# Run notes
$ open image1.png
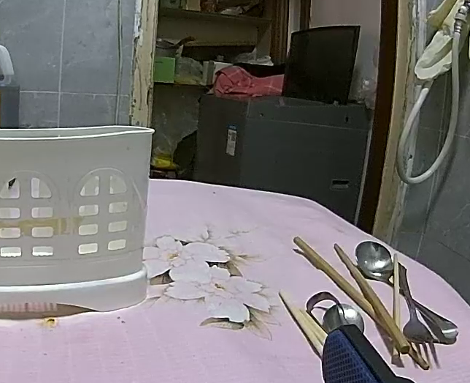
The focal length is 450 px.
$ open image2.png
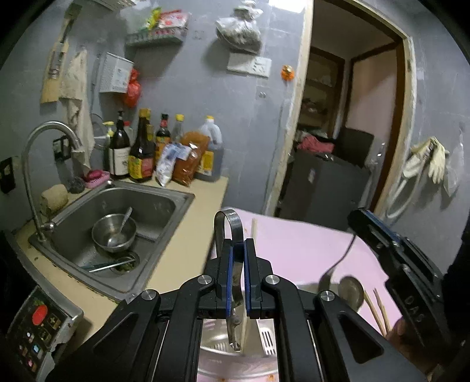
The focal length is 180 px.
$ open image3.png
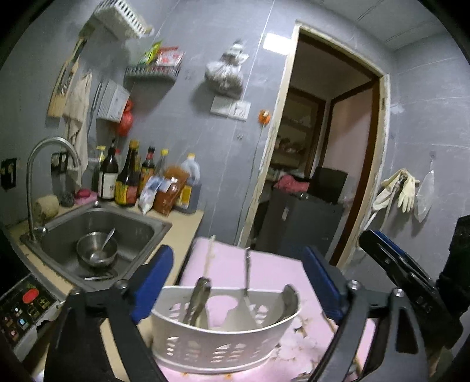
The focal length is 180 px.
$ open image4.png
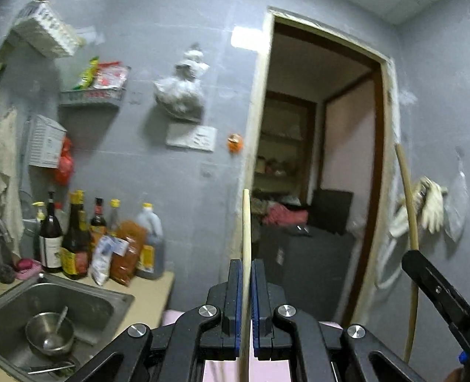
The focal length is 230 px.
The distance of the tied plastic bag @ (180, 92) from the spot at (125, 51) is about 38.0 cm.
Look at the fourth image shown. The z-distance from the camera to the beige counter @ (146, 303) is 52.7 cm.
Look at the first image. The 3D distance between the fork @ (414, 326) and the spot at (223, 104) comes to 130.0 cm.
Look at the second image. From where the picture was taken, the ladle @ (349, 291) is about 14.1 cm away.
